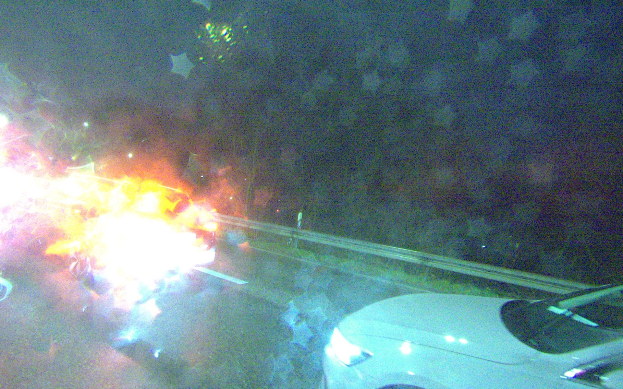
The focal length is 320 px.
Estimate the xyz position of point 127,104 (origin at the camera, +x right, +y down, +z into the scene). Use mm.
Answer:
(-19824, -10182, 34145)

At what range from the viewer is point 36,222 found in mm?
5244

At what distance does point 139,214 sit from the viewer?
432cm

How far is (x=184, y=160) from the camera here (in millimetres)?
21234

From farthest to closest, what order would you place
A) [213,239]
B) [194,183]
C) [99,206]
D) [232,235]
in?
[194,183] > [232,235] > [213,239] > [99,206]

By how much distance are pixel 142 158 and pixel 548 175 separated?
81.0 ft

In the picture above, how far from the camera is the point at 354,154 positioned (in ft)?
50.8

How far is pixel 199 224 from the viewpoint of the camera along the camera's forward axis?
193 inches

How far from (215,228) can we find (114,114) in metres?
36.4

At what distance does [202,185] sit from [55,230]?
18.3 metres

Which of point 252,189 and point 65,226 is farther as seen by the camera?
point 252,189

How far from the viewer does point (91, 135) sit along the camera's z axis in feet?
111

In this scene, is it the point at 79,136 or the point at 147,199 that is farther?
the point at 79,136

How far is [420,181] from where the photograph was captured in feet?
48.3

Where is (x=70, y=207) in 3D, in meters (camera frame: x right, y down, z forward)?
(-3.66, 0.06, 4.83)

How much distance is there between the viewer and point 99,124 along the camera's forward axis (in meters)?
33.7

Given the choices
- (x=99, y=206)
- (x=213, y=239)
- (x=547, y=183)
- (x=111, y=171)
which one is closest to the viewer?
(x=99, y=206)

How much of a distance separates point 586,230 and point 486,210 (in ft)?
43.9

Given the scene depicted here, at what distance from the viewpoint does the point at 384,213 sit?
12309 millimetres

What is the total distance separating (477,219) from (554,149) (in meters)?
12.7

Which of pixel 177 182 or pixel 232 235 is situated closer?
pixel 232 235

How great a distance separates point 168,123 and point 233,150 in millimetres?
26541

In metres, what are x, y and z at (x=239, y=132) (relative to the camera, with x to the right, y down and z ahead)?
(-3.72, -3.44, 16.15)
